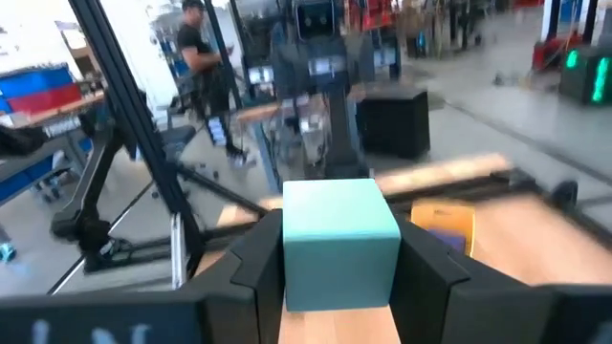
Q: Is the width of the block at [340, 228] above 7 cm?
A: No.
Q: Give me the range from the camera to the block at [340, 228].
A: 8.2 cm.
